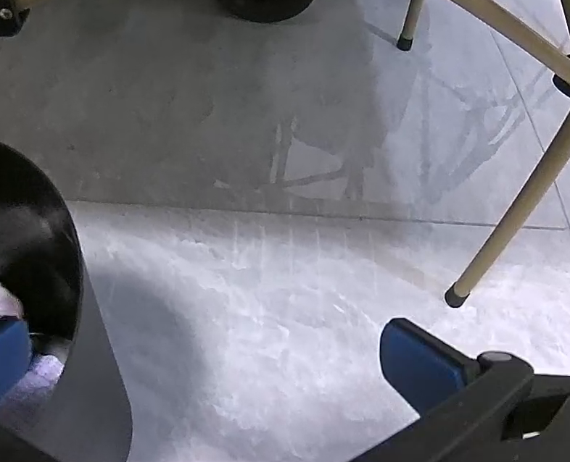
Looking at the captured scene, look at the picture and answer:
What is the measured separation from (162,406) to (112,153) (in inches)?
12.33

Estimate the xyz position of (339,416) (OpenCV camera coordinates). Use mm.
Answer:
(55, 174, 488)

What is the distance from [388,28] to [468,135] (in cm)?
23.8

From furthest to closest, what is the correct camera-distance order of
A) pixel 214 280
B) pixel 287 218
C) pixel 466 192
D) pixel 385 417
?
pixel 466 192
pixel 287 218
pixel 214 280
pixel 385 417

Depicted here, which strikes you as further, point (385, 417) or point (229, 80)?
point (229, 80)

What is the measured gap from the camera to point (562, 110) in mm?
781

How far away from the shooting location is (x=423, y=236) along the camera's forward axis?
0.613m

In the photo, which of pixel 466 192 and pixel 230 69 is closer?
pixel 466 192

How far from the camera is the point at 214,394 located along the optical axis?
48.4 cm

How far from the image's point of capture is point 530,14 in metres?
0.934

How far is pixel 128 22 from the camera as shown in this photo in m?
0.756

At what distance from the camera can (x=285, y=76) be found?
2.389 feet

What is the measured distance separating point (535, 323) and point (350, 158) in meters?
0.301

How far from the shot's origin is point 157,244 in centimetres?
56.3

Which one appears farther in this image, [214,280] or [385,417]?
[214,280]

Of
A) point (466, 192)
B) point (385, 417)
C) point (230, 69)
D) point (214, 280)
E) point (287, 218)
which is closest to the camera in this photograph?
point (385, 417)

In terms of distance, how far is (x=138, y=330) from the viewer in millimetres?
506

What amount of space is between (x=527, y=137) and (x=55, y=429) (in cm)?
73.1

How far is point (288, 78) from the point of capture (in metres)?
0.727

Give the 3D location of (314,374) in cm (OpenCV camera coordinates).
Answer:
(3.0, 13.9, 50.9)

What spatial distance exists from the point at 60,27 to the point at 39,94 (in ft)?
0.507

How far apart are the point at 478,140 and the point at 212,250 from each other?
0.404 m

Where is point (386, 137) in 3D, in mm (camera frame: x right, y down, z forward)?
(135, -119, 689)
